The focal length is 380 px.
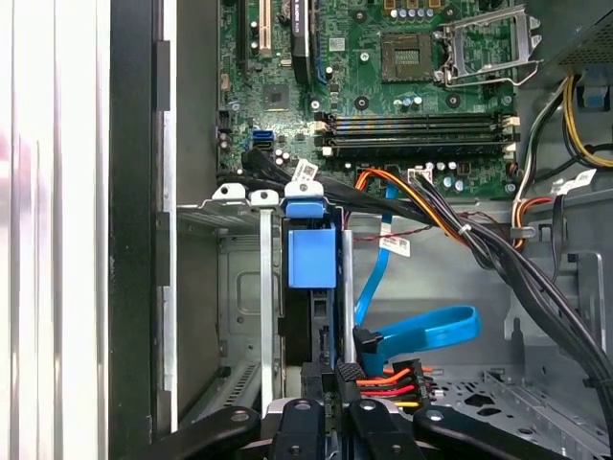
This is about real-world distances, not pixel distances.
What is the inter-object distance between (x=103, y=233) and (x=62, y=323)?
0.293 ft

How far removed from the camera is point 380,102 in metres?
0.314

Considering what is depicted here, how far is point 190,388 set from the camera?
23.5 centimetres

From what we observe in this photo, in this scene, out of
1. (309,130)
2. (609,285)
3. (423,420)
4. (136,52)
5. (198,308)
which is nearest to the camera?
(423,420)

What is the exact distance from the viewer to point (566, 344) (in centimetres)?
19.5

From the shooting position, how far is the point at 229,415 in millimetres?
106

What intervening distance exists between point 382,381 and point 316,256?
0.065 m

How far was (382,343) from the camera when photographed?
0.188m

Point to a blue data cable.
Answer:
(431, 331)

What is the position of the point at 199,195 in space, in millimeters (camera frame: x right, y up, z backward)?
(-67, 25, -243)

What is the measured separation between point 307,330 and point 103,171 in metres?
0.269

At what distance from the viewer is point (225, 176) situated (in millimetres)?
282

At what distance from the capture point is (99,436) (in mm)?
334

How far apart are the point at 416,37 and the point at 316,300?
0.252 metres

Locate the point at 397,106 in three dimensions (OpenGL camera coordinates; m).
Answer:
(0.077, 0.105, -0.313)

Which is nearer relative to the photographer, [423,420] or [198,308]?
[423,420]

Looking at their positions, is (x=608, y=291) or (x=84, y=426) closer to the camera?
(x=608, y=291)

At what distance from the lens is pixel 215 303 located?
0.310 m
